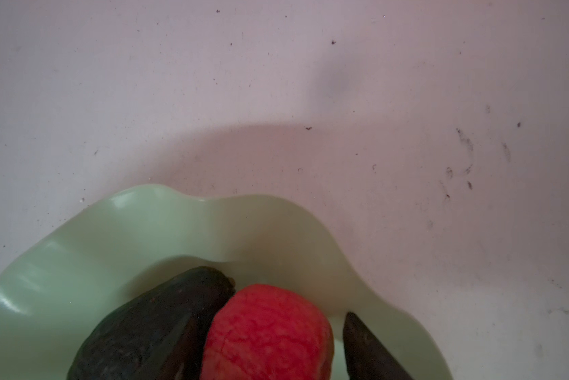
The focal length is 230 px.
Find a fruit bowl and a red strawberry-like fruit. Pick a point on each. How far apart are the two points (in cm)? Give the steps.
Fruit bowl: pixel (151, 233), depth ≈ 11.6 cm
Red strawberry-like fruit: pixel (268, 348), depth ≈ 7.7 cm
Difference in the image plane ≈ 6.7 cm
Depth difference = 11.6 - 7.7 = 3.9 cm
Total distance = √(difference in the image plane² + depth difference²) = √(6.7² + 3.9²) = 7.8 cm
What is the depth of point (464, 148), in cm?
15.9
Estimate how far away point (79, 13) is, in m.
0.21
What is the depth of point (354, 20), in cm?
18.2
